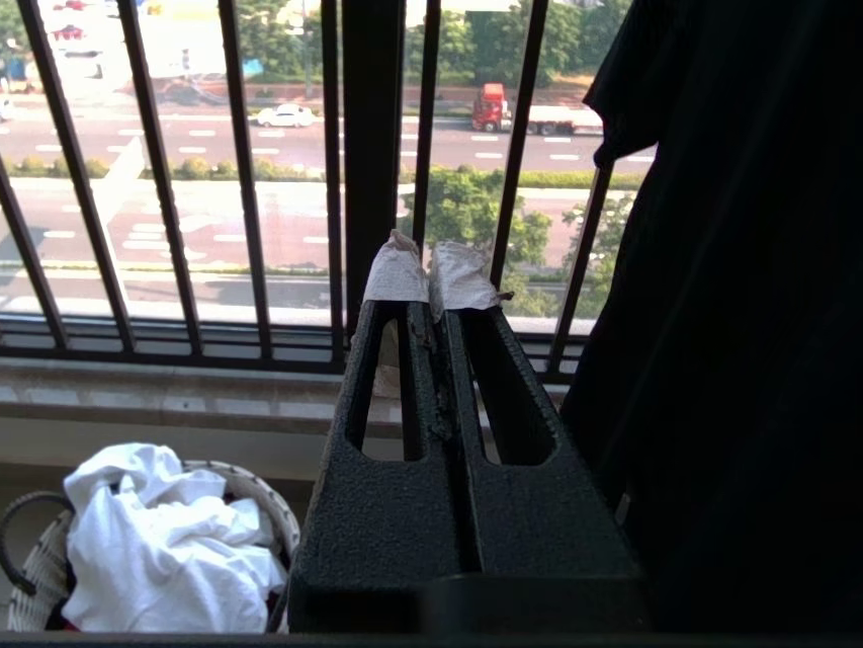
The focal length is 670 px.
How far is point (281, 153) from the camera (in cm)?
99.7
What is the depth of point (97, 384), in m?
1.245
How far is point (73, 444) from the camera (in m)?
1.298
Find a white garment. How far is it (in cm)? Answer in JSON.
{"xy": [180, 573], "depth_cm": 82.6}
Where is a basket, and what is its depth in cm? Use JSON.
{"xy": [40, 588], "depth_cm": 91.8}
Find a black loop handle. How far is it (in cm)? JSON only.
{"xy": [50, 497], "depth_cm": 94.3}
